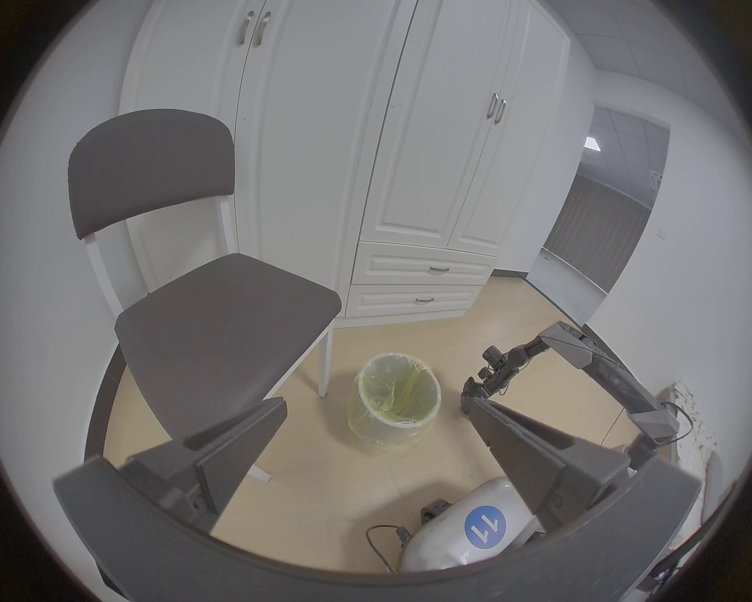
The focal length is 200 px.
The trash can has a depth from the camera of 24.7 inches.
